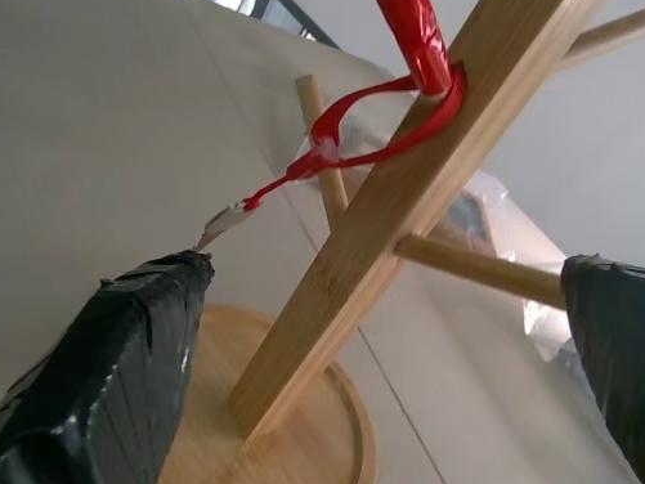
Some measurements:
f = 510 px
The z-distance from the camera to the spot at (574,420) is 38 cm.
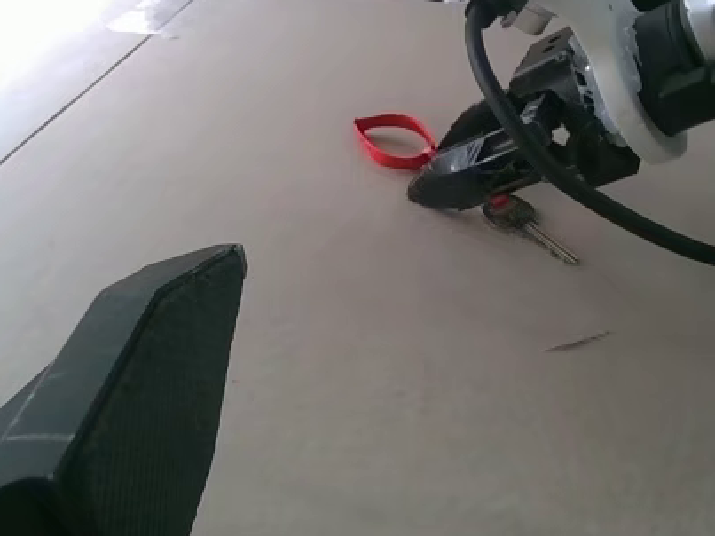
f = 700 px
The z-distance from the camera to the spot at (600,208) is 23 cm.
